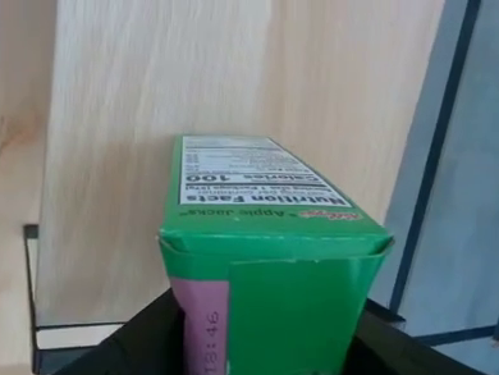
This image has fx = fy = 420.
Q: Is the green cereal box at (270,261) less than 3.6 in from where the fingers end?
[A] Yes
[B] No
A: [A]
